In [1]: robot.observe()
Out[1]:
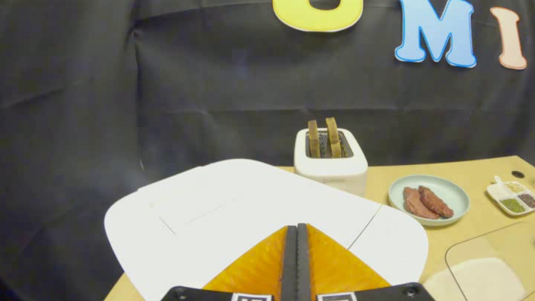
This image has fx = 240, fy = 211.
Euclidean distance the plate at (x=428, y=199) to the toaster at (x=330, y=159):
0.28 meters
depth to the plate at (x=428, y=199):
0.44 meters
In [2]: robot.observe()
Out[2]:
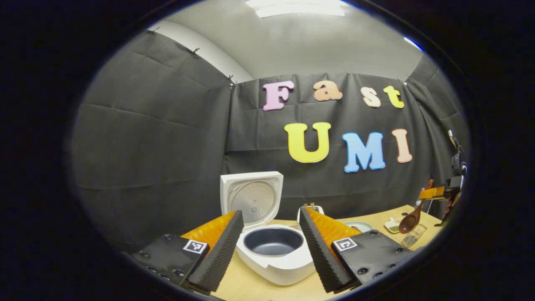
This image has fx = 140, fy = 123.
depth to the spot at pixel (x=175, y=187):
0.66 meters
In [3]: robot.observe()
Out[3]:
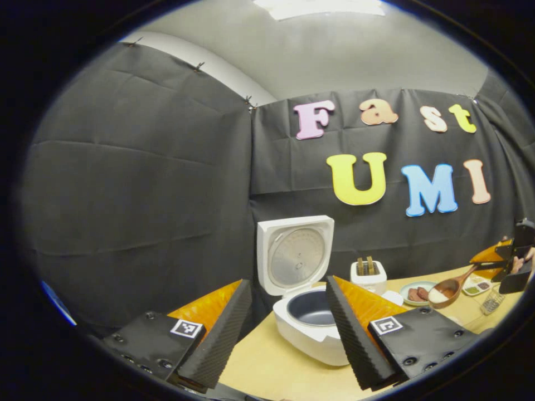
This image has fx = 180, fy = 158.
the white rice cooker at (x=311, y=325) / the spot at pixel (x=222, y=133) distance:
1.17 meters
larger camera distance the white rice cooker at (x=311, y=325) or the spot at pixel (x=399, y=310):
The white rice cooker at (x=311, y=325)
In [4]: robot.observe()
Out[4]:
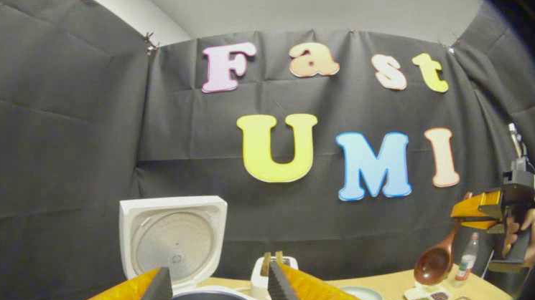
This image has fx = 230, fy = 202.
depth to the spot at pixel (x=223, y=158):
1.01 meters
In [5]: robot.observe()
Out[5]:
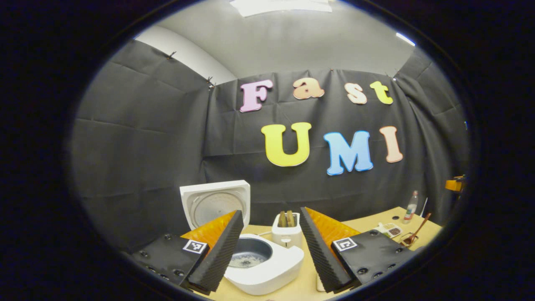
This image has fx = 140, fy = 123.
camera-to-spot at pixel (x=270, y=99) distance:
1.01 meters
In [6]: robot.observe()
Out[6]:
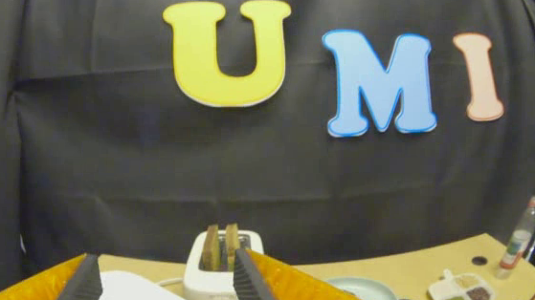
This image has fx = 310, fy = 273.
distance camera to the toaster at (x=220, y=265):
0.46 meters
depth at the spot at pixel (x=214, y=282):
0.40 meters
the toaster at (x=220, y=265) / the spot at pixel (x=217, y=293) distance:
0.08 meters
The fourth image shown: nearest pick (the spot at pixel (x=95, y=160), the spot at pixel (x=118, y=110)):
The spot at pixel (x=95, y=160)
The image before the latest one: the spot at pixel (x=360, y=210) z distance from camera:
0.68 meters
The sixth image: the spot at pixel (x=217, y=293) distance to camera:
0.38 meters
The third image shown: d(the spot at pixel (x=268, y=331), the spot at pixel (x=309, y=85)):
3.32 meters
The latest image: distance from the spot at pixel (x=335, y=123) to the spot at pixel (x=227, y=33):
0.39 meters
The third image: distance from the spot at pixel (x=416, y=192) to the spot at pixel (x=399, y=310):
0.96 meters
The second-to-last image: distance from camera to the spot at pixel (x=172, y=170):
0.74 meters
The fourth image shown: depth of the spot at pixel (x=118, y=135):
0.92 meters
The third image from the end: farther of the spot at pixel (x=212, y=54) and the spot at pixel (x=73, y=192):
The spot at pixel (x=212, y=54)
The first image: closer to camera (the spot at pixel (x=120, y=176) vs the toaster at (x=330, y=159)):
The toaster at (x=330, y=159)
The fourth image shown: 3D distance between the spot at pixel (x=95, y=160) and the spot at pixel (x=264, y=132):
0.75 meters
